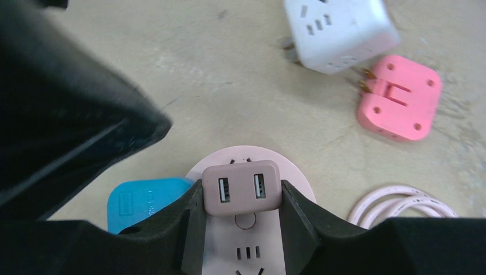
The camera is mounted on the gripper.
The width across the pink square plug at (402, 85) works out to 6.6 cm.
